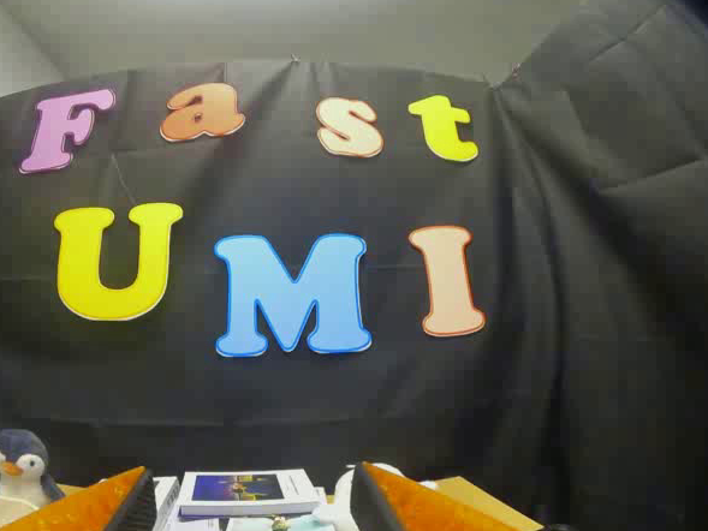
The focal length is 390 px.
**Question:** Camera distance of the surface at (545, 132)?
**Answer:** ~111.8 centimeters.

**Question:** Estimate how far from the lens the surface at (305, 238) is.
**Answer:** ~97.7 centimeters.

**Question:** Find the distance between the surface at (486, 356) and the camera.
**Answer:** ~98.8 centimeters.

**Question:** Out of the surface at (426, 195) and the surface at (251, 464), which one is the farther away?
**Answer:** The surface at (426, 195).

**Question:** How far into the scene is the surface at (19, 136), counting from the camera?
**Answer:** ~89.7 centimeters.

